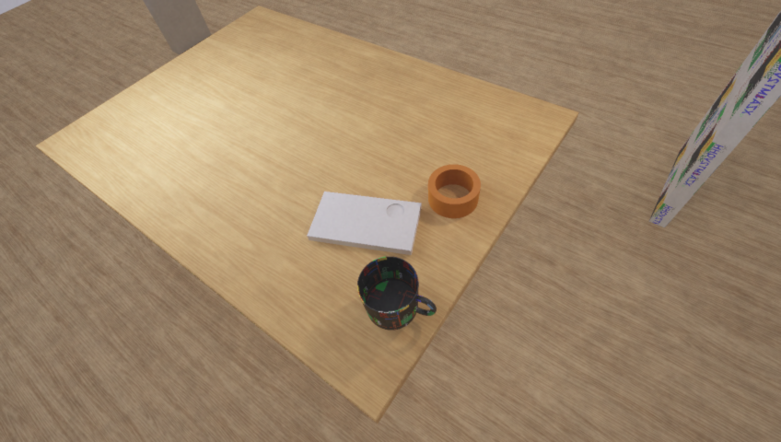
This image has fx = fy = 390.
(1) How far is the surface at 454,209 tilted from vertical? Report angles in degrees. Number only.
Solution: 0
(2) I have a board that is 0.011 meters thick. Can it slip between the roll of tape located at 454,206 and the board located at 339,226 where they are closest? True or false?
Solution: true
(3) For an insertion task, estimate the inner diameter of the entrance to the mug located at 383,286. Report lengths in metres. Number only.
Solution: 0.096
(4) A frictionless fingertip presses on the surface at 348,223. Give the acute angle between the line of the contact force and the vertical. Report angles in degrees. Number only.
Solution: 0
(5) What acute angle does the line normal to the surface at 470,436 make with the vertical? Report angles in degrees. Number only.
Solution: 0
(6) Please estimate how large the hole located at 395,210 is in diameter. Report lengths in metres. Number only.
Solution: 0.037
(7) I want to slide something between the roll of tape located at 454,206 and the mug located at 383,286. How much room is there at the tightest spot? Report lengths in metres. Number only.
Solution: 0.166
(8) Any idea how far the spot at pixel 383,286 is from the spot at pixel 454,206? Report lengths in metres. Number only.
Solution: 0.206
